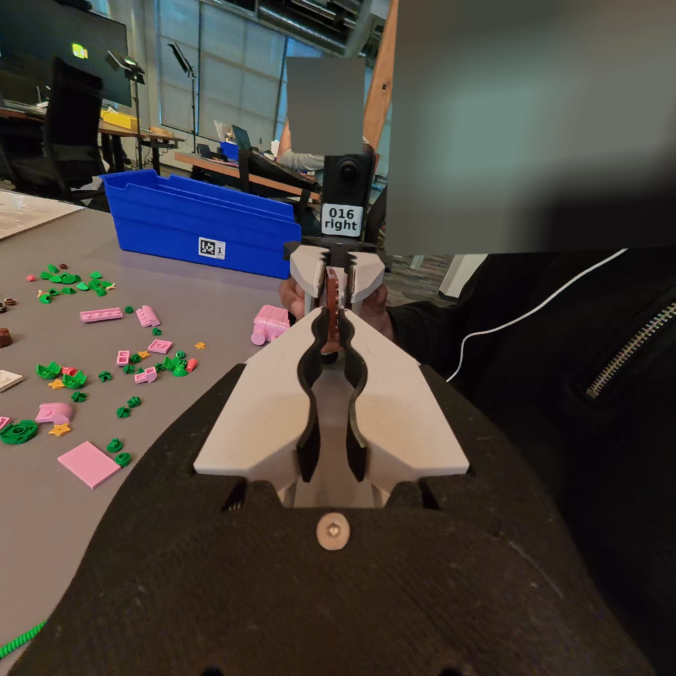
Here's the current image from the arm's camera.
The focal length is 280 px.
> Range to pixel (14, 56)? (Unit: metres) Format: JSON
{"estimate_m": 3.274}
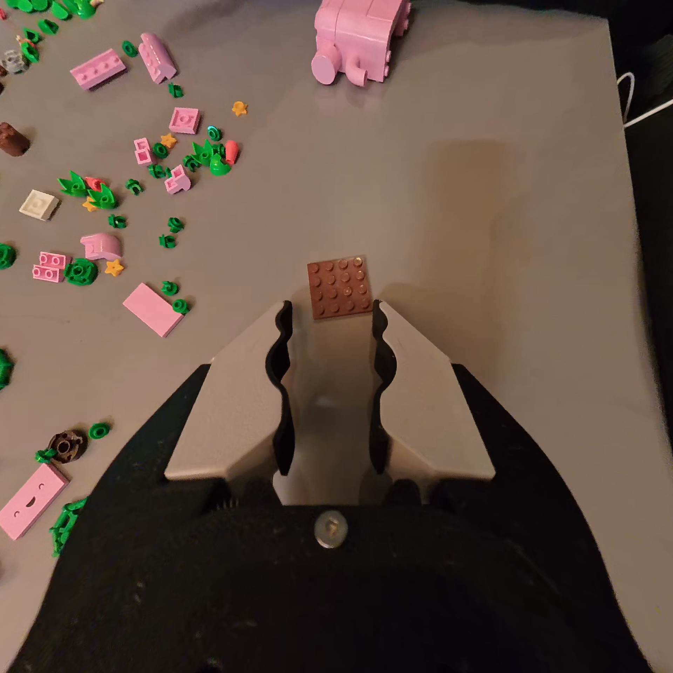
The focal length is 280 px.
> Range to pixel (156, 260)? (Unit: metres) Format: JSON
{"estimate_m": 0.166}
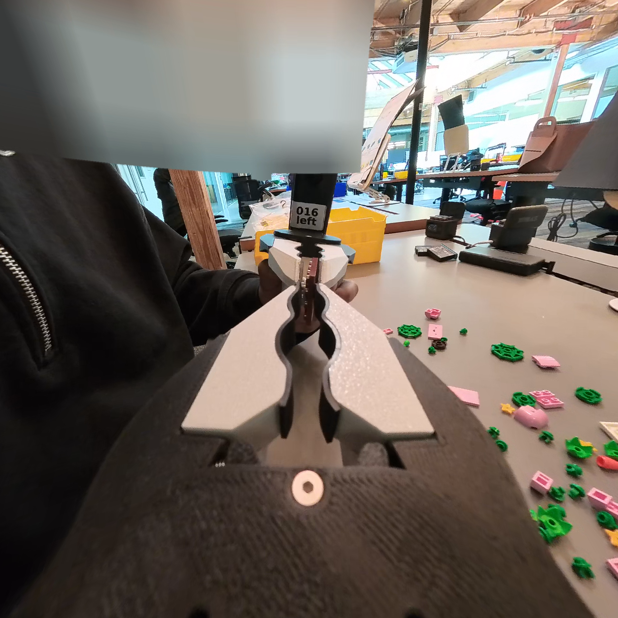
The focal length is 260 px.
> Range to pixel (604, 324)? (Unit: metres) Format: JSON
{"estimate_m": 0.313}
